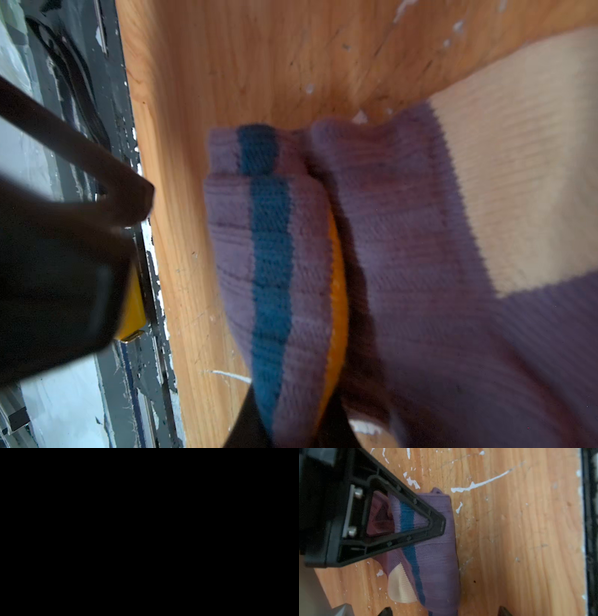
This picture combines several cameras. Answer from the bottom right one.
1. The purple sock at [435, 554]: offset from the fingertips, in the hand frame?
0.2 inches left, 0.9 inches up, 1.4 inches forward
